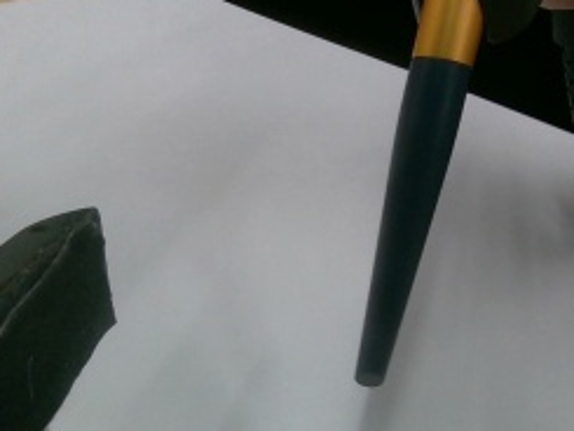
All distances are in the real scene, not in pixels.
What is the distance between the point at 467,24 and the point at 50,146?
0.239m

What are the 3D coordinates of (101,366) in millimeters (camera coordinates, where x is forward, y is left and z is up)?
(193, 69, -56)

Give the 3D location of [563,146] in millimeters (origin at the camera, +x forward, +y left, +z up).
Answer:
(467, -259, 65)

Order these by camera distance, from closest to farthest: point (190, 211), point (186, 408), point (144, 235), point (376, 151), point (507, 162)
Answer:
1. point (186, 408)
2. point (144, 235)
3. point (190, 211)
4. point (376, 151)
5. point (507, 162)

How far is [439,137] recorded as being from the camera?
0.136 meters

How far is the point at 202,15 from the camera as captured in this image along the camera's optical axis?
50.8 centimetres

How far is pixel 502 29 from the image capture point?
0.135 metres

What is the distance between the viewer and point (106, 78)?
0.363m

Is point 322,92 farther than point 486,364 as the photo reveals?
Yes

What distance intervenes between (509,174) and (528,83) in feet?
1.865

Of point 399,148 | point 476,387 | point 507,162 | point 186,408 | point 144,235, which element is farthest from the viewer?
point 507,162

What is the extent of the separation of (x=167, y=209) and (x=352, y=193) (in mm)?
118

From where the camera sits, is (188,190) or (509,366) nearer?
(509,366)

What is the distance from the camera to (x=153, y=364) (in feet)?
0.654

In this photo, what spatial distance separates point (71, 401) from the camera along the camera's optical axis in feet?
0.592

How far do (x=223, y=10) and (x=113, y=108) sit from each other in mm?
256

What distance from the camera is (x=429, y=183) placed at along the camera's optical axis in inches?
5.50

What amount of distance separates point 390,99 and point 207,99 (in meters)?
0.173

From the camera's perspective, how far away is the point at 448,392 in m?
0.222

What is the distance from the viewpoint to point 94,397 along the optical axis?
0.604 feet

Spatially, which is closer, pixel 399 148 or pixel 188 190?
pixel 399 148

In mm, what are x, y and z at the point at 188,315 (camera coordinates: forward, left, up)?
(221, 42, -43)

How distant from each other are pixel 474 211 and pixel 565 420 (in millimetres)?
148
